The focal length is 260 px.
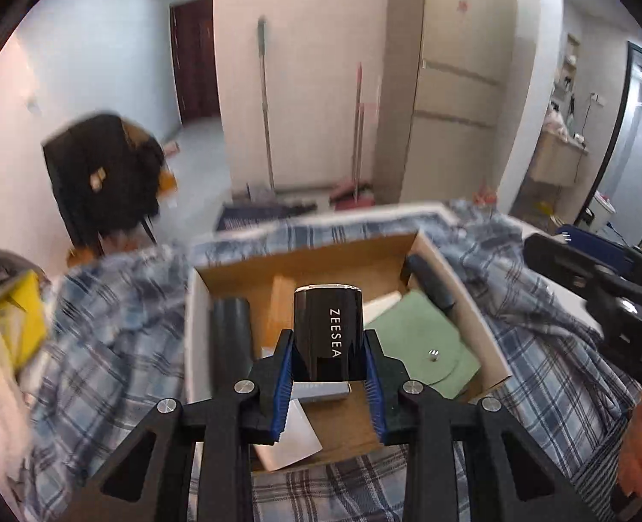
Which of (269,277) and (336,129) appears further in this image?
(336,129)

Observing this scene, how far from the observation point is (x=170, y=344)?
0.215 m

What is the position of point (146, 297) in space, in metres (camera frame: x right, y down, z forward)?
(-0.196, 0.040, 0.248)

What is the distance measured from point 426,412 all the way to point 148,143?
1.398 m

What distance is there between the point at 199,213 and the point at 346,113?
1.166m

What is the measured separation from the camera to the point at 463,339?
0.217 meters

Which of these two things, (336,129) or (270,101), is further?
(336,129)

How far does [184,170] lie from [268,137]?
1255mm

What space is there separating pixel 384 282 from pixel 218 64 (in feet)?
4.940

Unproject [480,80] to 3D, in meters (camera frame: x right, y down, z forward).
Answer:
(0.743, -0.864, 0.858)

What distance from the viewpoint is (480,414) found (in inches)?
2.18

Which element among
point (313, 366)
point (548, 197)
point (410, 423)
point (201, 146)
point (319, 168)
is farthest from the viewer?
point (201, 146)

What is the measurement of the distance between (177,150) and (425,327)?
3221 mm

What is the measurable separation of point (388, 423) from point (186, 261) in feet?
0.942

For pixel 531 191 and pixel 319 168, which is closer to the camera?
pixel 319 168

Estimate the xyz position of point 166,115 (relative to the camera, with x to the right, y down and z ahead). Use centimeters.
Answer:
(-217.1, -204.1, 280.1)

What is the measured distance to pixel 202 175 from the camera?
208.8 cm

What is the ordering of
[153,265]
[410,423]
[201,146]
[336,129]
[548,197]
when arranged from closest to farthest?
[410,423] → [153,265] → [336,129] → [548,197] → [201,146]

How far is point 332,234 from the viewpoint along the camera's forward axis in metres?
0.340

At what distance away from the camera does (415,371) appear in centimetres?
18.2

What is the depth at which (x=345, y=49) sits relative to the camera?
3.653 feet

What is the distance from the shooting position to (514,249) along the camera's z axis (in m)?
0.297

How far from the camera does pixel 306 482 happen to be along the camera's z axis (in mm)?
139
